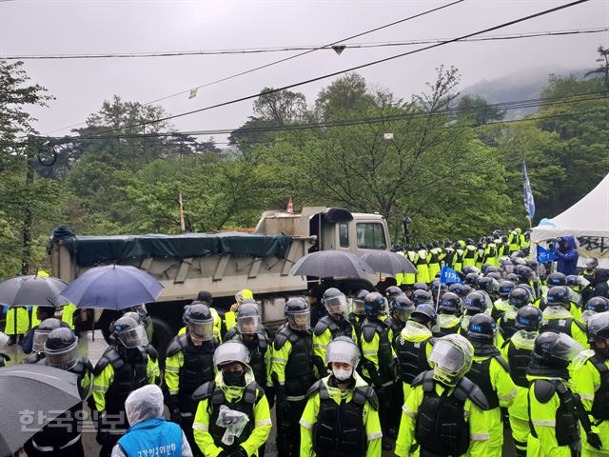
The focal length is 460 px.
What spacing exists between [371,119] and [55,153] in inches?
484

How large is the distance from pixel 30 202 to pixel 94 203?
887 inches

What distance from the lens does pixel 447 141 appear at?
2022 cm

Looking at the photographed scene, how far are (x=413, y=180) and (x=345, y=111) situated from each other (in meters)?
13.5

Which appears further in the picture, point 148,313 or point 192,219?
point 192,219

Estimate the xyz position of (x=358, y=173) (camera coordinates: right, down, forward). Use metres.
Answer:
(2.32, -2.36, 19.86)

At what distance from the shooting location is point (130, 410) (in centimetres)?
302

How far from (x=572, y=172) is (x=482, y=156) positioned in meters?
22.9

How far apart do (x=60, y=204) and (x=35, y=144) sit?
183 cm

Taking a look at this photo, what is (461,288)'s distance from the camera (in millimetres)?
7340

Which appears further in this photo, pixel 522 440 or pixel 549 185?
pixel 549 185

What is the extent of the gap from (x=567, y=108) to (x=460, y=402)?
4626 centimetres

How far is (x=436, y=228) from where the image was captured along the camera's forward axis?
2005cm

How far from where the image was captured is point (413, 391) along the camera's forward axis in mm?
3656

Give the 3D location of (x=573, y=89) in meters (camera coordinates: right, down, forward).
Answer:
(26.80, -13.80, 45.94)

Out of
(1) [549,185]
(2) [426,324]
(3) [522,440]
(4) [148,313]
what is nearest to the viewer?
(3) [522,440]

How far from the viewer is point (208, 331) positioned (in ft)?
16.6

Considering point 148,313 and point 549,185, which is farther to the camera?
point 549,185

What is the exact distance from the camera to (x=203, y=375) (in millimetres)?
5035

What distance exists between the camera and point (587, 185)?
3788cm

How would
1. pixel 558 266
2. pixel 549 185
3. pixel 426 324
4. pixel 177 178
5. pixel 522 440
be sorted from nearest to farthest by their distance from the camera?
pixel 522 440
pixel 426 324
pixel 558 266
pixel 177 178
pixel 549 185

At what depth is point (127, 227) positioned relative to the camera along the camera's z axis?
18641 mm

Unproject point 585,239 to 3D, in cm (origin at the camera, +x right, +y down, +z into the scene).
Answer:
(1044, 41, 1711)
